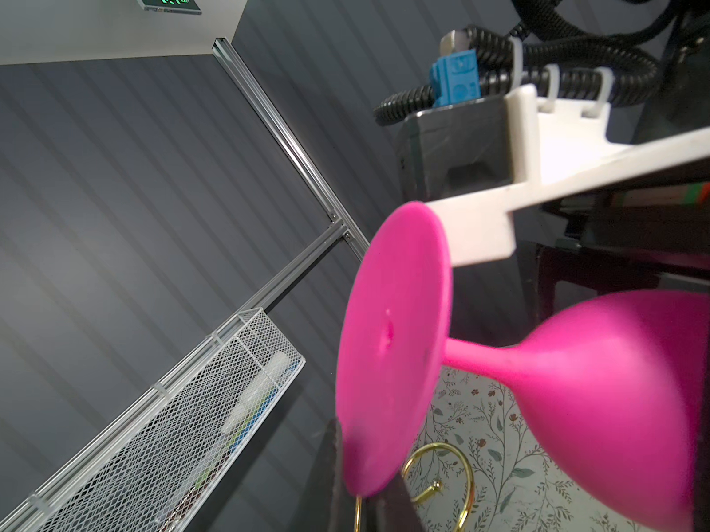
**Question:** From the camera's point of view, is point (524, 487) more than 230 mm away?
**Answer:** yes

**Question:** Point (452, 418) — depth? Use mm.
**Answer:** 651 mm

**Question:** distance point (592, 207) and point (435, 420)
Use mm.
**Answer:** 667 mm

**Question:** What distance is point (592, 207) from the camera at? Use mm.
**Answer:** 119 mm

